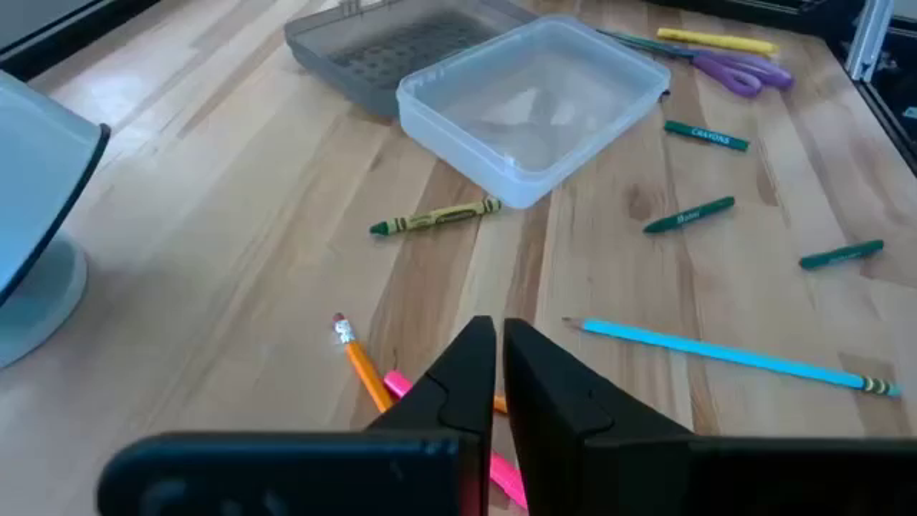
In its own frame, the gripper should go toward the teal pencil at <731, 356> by 5.6 inches to the right and 3.3 inches down.
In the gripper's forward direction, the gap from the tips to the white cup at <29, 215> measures 2.7 inches.
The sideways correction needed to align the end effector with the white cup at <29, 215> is 6.7 inches to the left.
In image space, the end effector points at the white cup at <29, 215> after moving up.
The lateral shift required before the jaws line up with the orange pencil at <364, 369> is 2.3 inches to the left.
